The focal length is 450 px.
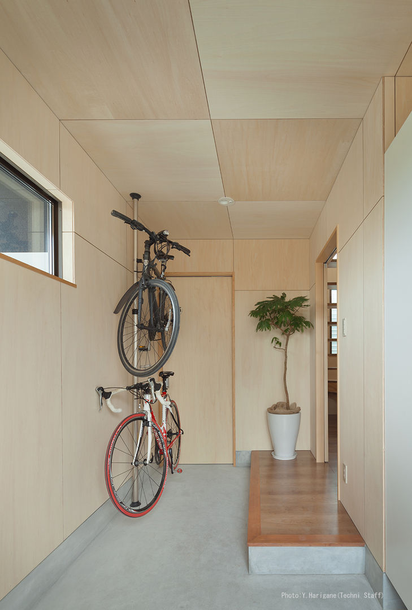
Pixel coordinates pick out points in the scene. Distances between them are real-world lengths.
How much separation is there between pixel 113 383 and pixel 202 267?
2057 mm

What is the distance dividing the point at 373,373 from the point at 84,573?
1946 mm

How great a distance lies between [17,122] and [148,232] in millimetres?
1369

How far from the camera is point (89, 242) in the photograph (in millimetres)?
2990

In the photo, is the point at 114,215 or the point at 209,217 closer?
the point at 114,215

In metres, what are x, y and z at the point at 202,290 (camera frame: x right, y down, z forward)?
(-0.04, -0.17, 5.13)

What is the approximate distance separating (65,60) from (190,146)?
1026 millimetres

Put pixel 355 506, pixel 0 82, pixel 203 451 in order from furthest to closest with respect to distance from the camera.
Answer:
pixel 203 451, pixel 355 506, pixel 0 82

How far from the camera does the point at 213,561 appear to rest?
271 cm

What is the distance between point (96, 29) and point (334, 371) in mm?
6324

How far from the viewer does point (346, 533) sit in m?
2.65

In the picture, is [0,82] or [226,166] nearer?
[0,82]

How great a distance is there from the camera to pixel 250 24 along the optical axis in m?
1.80

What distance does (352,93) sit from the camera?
229 centimetres

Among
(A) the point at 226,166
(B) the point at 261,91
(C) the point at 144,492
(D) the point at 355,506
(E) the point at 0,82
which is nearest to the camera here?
(E) the point at 0,82

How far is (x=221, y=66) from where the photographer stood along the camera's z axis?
6.81ft

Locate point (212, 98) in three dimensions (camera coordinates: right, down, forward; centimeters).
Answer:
(3, -108, 235)

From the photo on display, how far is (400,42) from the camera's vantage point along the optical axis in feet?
6.19

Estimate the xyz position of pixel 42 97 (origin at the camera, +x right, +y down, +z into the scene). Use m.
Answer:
(-0.84, -1.07, 2.32)

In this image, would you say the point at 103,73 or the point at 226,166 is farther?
the point at 226,166

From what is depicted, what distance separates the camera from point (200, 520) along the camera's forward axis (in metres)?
3.38

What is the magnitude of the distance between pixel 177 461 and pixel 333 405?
164 inches

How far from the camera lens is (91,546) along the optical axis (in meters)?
2.89
